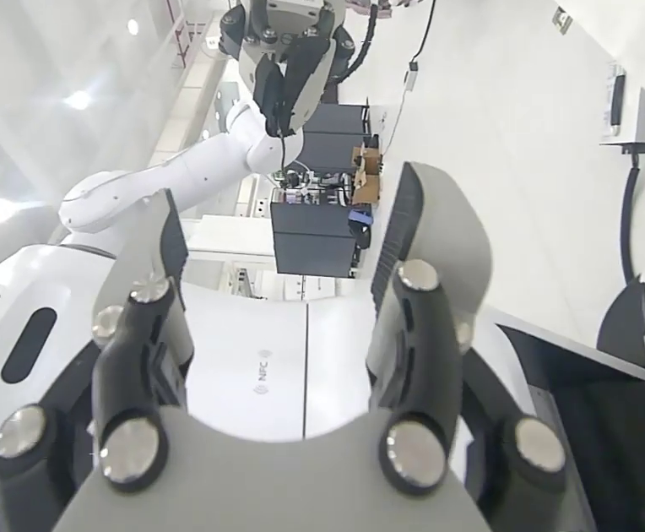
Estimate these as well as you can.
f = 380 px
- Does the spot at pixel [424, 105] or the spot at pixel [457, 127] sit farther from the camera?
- Looks like the spot at pixel [424, 105].
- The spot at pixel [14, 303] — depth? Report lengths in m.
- Approximately 0.36 m.
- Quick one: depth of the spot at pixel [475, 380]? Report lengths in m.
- Roughly 0.08 m.
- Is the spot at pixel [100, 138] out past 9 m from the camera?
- No.
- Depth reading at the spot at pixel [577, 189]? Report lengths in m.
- Estimated at 1.38 m.
